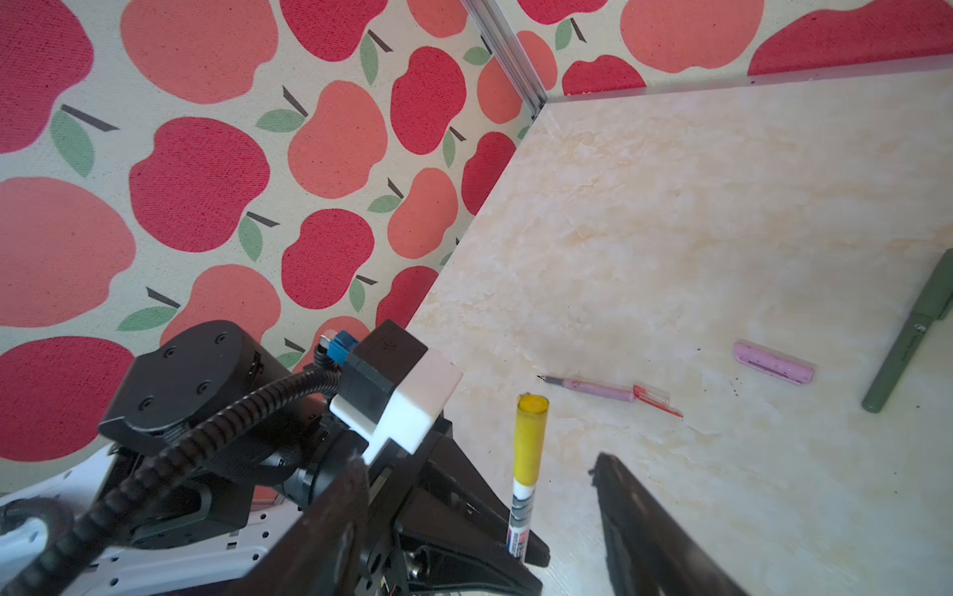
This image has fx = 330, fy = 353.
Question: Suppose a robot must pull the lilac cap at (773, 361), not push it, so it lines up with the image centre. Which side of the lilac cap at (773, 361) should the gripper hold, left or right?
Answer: left

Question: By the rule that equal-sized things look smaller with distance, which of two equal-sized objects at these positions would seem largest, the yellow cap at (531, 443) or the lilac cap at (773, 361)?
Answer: the yellow cap

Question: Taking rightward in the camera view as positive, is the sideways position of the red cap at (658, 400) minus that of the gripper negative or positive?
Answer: positive

